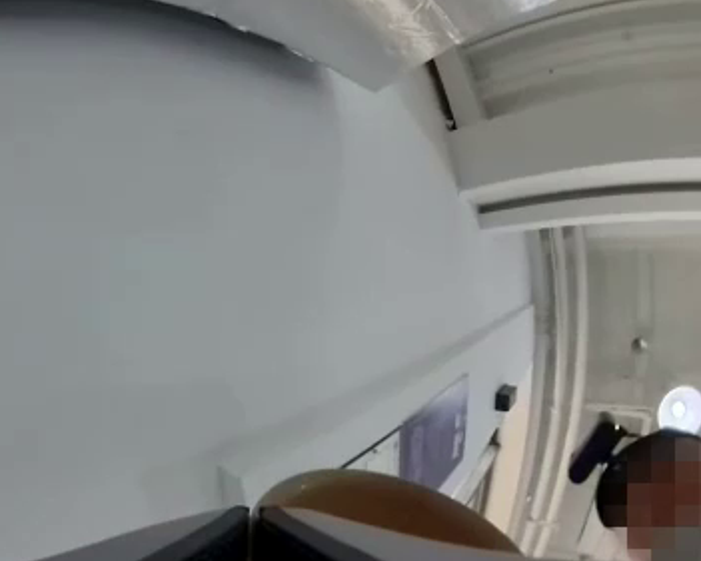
1. Looking at this photo, what's the depth of point [488, 132] in millimeters? Tell me briefly.
Around 1115 millimeters.
2. 700 millimeters: is point [264, 98] farther than that from the camera?
nope
3. How much more remote from the camera is point [340, 168] than point [202, 358] in millimeters? Answer in a sentence.
It's 275 millimeters deeper.
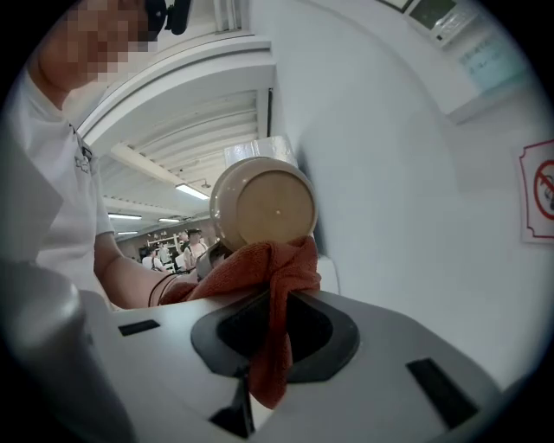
4. Looking at this photo, what's the depth of point [192, 208] in millimeters? Tell me briefly.
Around 4375 millimeters.
5. 1500 millimeters: is point [190, 180] farther than that from the camera?
yep
6. How much more remote from the camera is point [222, 164] than point [292, 120] in millimeters? Answer in a sentence.
It's 1780 millimeters deeper.
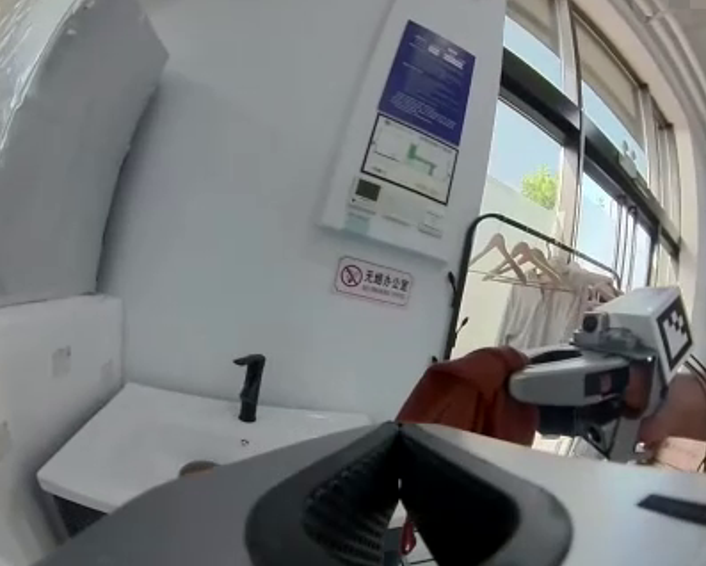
7. Looking at this photo, what's the depth of point [360, 403] in millimeters? Tell me briefly.
Around 827 millimeters.
8. 630 millimeters: is point [449, 310] farther than that from the camera?
yep
